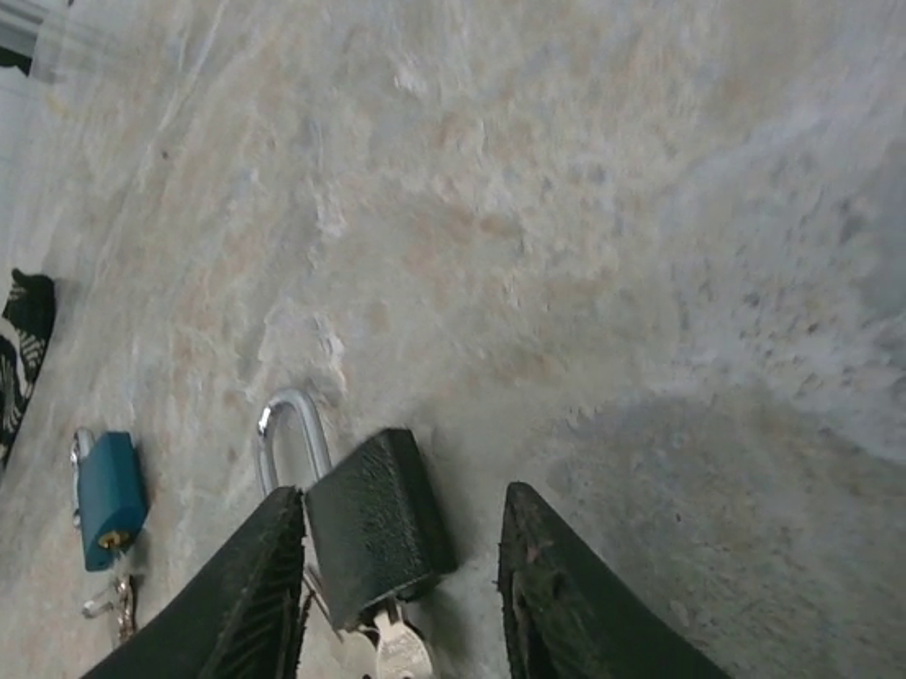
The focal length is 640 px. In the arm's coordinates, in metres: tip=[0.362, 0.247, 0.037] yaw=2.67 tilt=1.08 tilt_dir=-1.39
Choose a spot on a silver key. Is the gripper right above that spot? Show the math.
Silver key: pixel (389, 650)
Where the gripper would land: (511, 517)
Offset right in the picture ≈ -0.024 m
Offset up in the picture ≈ -0.023 m
Picture right, in the arm's axes = (cos(yaw), sin(yaw)) = (cos(2.67), sin(2.67)) = (-0.891, 0.454)
Picture up, in the arm's axes = (-sin(yaw), cos(yaw)) = (-0.454, -0.891)
Move = offset right × picture right + offset up × picture up = -0.024 × (-0.891, 0.454) + (-0.023) × (-0.454, -0.891) = (0.032, 0.010) m
New position = tip + move = (0.362, 0.247) + (0.032, 0.010) = (0.394, 0.257) m
Length of the move = √(0.032² + 0.010²) = 0.034 m
Lined up (within 0.02 m)? 0.034 ≥ 0.02, so no
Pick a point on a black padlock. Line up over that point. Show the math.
Black padlock: pixel (380, 522)
Where the gripper would land: (511, 517)
Offset right in the picture ≈ -0.022 m
Offset up in the picture ≈ -0.001 m
Picture right, in the arm's axes = (cos(yaw), sin(yaw)) = (cos(2.67), sin(2.67)) = (-0.891, 0.454)
Picture up, in the arm's axes = (-sin(yaw), cos(yaw)) = (-0.454, -0.891)
Move = offset right × picture right + offset up × picture up = -0.022 × (-0.891, 0.454) + (-0.001) × (-0.454, -0.891) = (0.020, -0.009) m
New position = tip + move = (0.362, 0.247) + (0.020, -0.009) = (0.382, 0.238) m
Length of the move = √(0.020² + (-0.009)²) = 0.022 m
Lined up before the move (within 0.02 m)? 0.022 ≥ 0.02, so no
